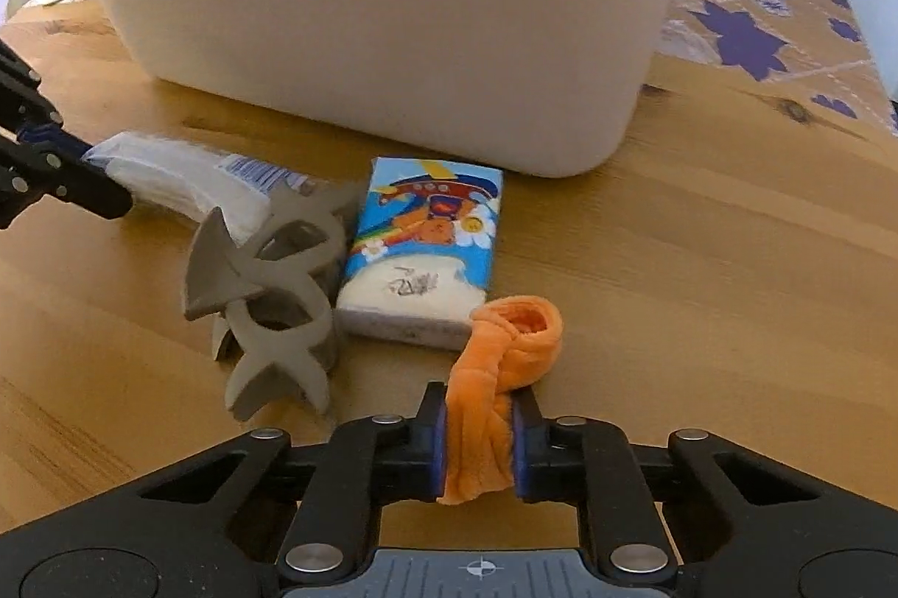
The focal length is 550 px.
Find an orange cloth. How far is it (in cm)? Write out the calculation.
Pixel: (514, 343)
Opposite edges: (454, 504), (527, 296)
Size in the image = √((527 − 454)² + (504 − 296)²) = 220 px
True size ≈ 5.1 cm
Depth = focal length × true size / size in the image = 550 × 5.1 / 220 = 12.8 cm
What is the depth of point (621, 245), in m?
0.203
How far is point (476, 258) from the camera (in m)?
0.175
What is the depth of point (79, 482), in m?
0.144
